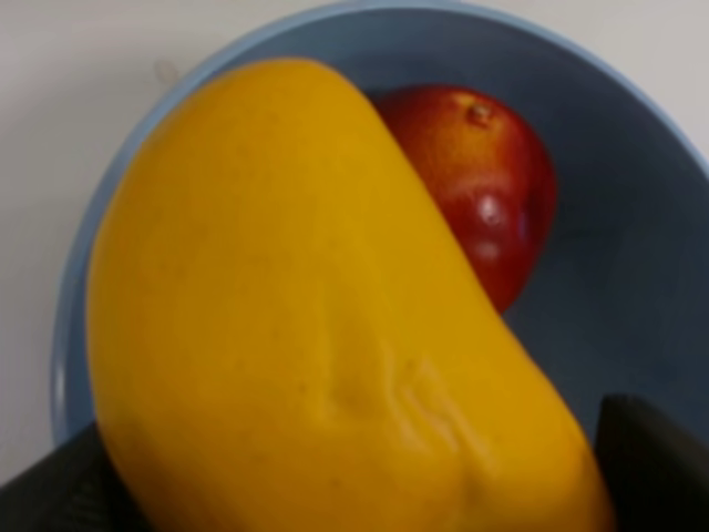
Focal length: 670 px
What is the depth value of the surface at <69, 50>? 23.1cm.
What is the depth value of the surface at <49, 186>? 21.7cm.
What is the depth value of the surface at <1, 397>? 19.2cm.
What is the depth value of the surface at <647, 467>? 10.2cm.
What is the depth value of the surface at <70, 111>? 22.6cm.
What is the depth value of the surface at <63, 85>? 22.8cm.
